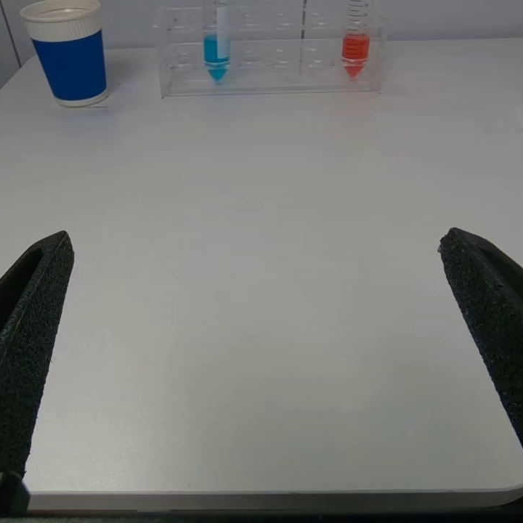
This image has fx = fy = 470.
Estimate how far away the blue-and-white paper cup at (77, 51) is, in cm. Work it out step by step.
Real span ~ 6.3 cm
Opposite edges: (38, 55), (102, 50)
Span in the image = sqrt((102 - 38)**2 + (55 - 50)**2) = 64 px
Distance from the camera = focal length * real span / span in the image = 470 * 6.3 / 64 = 46.3 cm
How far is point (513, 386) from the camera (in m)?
0.089
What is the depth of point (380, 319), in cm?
27.1
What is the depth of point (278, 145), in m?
0.429
